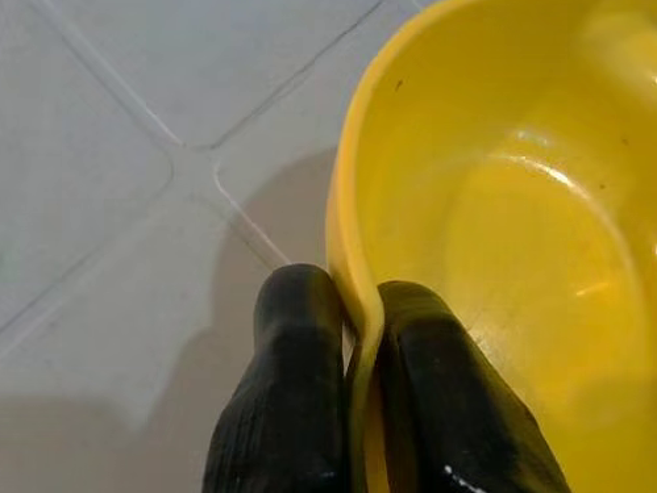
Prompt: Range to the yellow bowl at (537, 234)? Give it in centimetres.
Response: about 15.0 centimetres

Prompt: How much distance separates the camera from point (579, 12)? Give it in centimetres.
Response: about 12.9 centimetres

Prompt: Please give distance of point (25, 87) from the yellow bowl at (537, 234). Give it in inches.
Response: about 6.2 inches

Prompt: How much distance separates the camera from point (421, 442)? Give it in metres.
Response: about 0.061 metres

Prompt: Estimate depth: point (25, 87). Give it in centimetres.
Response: about 16.4 centimetres

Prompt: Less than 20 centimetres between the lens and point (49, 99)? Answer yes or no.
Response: yes

